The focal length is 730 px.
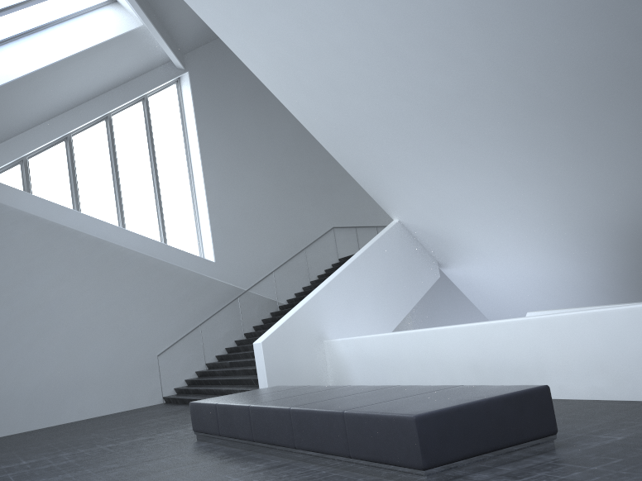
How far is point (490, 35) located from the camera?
32.1 feet

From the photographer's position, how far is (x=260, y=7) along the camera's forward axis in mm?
12613

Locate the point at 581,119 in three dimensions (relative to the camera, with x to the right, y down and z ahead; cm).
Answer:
(361, -168, 1034)

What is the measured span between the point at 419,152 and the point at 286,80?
119 inches

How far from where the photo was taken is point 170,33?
20479mm

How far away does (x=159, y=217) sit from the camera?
69.0 feet

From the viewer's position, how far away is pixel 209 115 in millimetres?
22358

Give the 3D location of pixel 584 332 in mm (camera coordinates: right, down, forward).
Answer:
(3232, 1134, 9111)

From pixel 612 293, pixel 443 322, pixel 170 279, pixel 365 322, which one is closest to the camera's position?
pixel 612 293

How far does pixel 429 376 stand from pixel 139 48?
12632 millimetres

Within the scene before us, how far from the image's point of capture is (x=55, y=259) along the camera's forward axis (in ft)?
59.2

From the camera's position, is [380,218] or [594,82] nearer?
[594,82]

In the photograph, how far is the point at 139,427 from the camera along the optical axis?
1384cm

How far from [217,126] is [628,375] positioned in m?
16.2

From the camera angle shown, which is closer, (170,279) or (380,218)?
(170,279)

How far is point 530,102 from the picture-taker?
1067cm

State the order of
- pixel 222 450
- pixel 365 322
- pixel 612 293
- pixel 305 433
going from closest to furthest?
1. pixel 305 433
2. pixel 222 450
3. pixel 612 293
4. pixel 365 322

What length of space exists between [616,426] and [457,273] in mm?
12415

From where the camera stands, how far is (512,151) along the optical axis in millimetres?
12204

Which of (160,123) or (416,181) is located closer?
(416,181)

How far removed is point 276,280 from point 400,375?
35.1ft

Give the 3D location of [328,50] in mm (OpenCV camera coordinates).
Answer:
(132, -3254, 12618)

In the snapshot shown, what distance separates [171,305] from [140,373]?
211 centimetres
